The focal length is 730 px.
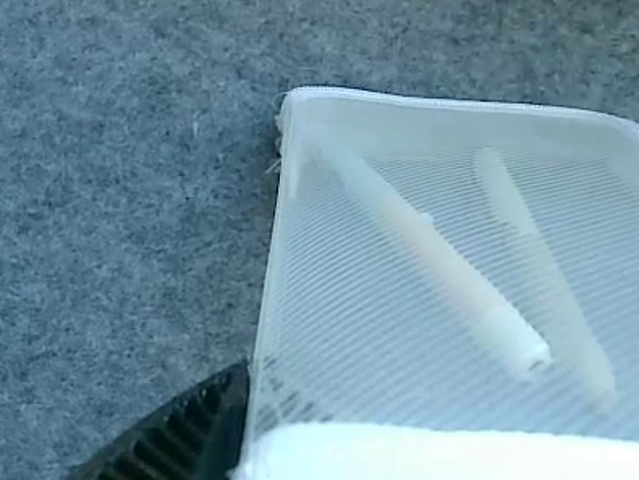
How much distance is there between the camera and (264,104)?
281 mm

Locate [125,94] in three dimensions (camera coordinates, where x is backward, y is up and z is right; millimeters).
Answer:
(-281, 56, -75)

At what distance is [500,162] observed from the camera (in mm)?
261

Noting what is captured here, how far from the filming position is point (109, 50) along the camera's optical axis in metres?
0.286

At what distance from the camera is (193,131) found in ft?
0.909

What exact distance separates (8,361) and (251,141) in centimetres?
11.8

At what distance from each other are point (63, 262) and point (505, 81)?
0.178 metres

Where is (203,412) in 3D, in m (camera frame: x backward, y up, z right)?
(-0.122, -0.029, -0.020)

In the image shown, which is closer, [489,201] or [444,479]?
[444,479]

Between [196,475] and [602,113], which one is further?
[602,113]

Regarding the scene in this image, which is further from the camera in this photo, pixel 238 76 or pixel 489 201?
pixel 238 76

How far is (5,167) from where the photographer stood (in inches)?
10.65

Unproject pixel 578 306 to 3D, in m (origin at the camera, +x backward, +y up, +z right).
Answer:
(-0.248, -0.022, 0.085)

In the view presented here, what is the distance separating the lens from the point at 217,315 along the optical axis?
0.843 ft

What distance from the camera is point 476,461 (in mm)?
102

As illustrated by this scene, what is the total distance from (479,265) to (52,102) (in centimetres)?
17.0

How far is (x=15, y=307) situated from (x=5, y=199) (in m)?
0.042

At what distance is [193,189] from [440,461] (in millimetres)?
188

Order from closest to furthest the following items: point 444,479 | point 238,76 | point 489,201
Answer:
point 444,479 → point 489,201 → point 238,76

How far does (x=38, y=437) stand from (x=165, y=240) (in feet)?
0.267

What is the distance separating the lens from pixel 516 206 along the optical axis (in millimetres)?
256

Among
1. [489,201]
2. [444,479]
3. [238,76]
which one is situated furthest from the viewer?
[238,76]

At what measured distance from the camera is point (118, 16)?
291 millimetres
